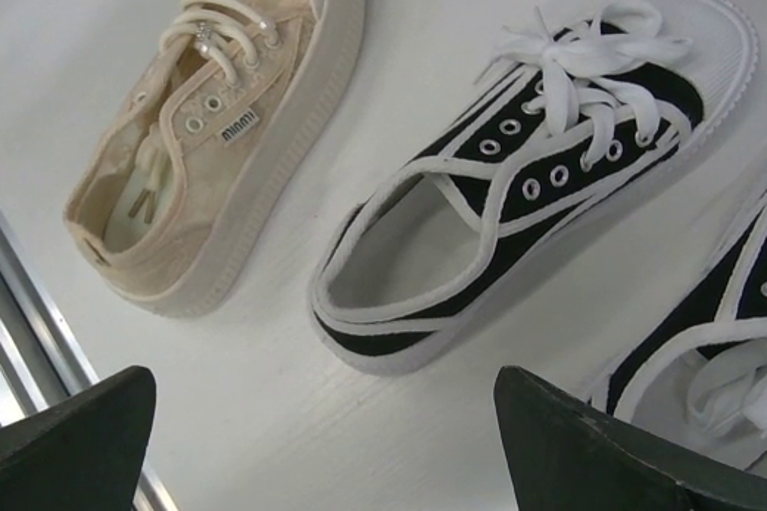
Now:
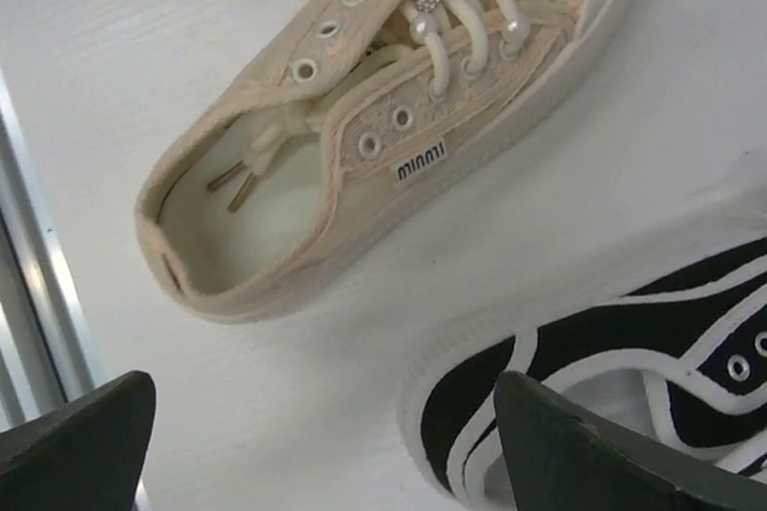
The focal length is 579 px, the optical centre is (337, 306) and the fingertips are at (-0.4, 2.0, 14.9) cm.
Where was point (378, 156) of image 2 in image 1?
[204, 129]
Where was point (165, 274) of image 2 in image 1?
[89, 250]
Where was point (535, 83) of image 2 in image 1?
[305, 56]
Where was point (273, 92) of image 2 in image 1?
[125, 116]
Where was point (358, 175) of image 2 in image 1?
[192, 144]
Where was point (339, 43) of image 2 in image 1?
[154, 75]
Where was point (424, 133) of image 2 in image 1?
[233, 107]
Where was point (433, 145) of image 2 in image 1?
[243, 113]
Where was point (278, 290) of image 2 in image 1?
[182, 252]
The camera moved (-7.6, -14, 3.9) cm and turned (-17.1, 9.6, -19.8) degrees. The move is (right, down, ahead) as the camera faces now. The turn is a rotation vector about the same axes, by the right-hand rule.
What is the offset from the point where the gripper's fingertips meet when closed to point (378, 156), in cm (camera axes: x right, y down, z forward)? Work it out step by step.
Same point in image 1: (204, 129)
Lens distortion: small
With the camera's turn undone = (204, 129) rotated by (17.1, -9.6, 19.8) degrees = (185, -163)
Parallax in y = -163 - 156 = -319 px
Pixels from centre = -163 - 306 = -469 px
Depth = (focal length * move down - pixels from centre * move ahead) / parallax = (579 * (-14) - (-469) * 3.9) / (-319) = (-8106 - (-1829.1)) / (-319) = -6276.9 / (-319) = 19.7 cm
Right of the camera = (x - centre x) * depth / focal length = (378 - 337) * 19.7 / 579 = 1.4 cm
Down from the camera = (y - centre y) * depth / focal length = (156 - 306) * 19.7 / 579 = -5.1 cm
Offset = (right, down, depth) - fingertips = (1.4, -5.1, 19.7) - (-0.4, 2.0, 14.9) = (1.8, -7.1, 4.8) cm
Would the fingertips close on that exact spot? no
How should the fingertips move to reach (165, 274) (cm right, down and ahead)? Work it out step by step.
Same point in image 1: (89, 250)
Lens distortion: small
With the camera's turn undone = (89, 250) rotated by (17.1, -9.6, 19.8) degrees = (6, -68)
Parallax in y = -68 - 274 = -342 px
Pixels from centre = -68 - 306 = -374 px
Depth = (focal length * move down - pixels from centre * move ahead) / parallax = (579 * (-14) - (-374) * 3.9) / (-342) = (-8106 - (-1458.6)) / (-342) = -6647.4 / (-342) = 19.4 cm
Right of the camera = (x - centre x) * depth / focal length = (165 - 337) * 19.4 / 579 = -5.8 cm
Down from the camera = (y - centre y) * depth / focal length = (274 - 306) * 19.4 / 579 = -1.1 cm
Offset = (right, down, depth) - fingertips = (-5.8, -1.1, 19.4) - (-0.4, 2.0, 14.9) = (-5.4, -3.1, 4.5) cm
Would the fingertips close on that exact spot? no
